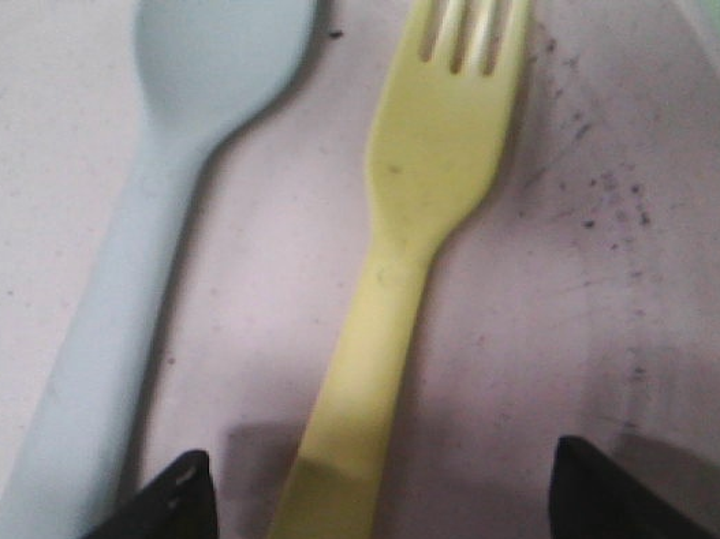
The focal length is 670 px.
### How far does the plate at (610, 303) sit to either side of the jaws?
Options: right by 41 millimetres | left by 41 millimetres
right by 41 millimetres

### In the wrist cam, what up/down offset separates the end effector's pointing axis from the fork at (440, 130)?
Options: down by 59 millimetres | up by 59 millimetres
up by 59 millimetres

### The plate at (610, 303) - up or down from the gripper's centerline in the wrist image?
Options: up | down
up

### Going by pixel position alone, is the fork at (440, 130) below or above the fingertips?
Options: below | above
above

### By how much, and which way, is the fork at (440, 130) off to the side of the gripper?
Right by 8 millimetres

